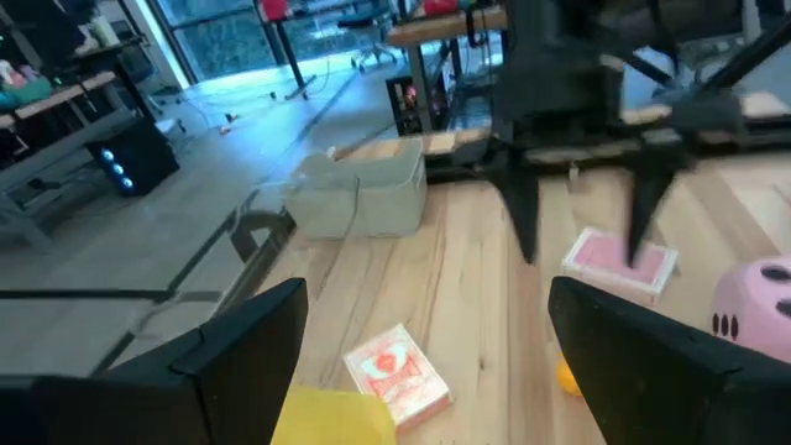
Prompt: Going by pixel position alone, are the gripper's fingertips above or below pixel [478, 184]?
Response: Below

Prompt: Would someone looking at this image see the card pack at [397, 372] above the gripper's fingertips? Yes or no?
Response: No

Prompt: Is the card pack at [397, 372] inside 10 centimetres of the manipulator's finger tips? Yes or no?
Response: No

